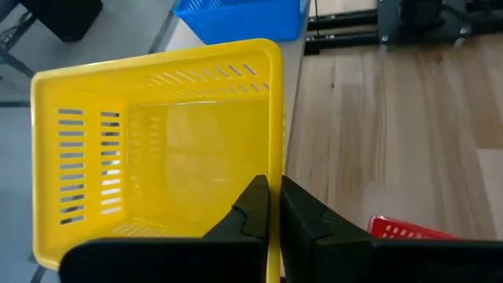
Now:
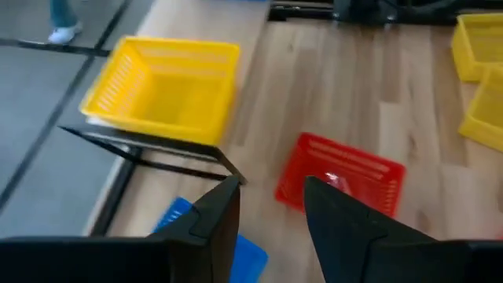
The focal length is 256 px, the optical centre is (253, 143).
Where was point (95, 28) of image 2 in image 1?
hidden
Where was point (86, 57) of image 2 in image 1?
hidden
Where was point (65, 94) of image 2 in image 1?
hidden
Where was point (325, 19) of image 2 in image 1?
[370, 45]
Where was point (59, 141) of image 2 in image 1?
hidden
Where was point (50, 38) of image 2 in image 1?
hidden
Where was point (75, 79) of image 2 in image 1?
hidden
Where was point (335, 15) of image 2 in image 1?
[382, 39]
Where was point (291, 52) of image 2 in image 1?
[333, 90]
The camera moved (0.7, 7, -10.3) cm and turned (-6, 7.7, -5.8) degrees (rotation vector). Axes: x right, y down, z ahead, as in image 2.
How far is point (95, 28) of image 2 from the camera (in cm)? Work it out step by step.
Match in image 1: hidden, so can't triangulate
Estimated depth ≈ 202.3 cm
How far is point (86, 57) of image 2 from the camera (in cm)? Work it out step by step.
Match in image 1: hidden, so can't triangulate
Estimated depth ≈ 186.8 cm
